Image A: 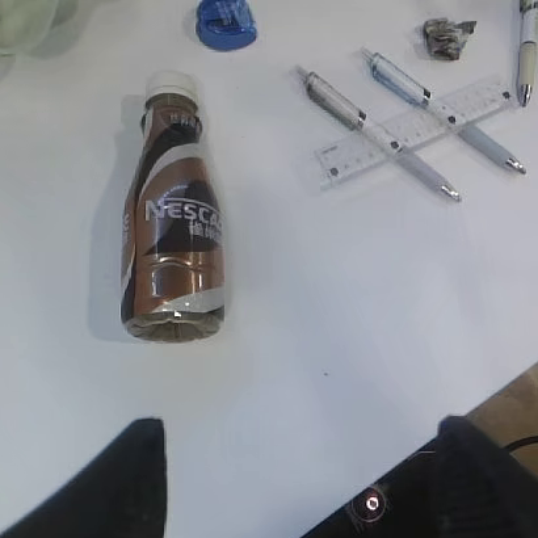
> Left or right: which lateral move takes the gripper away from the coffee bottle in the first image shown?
right
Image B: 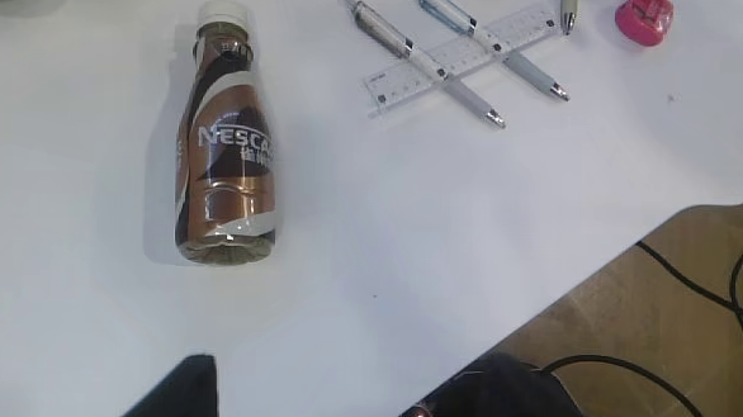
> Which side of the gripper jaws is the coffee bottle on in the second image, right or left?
left
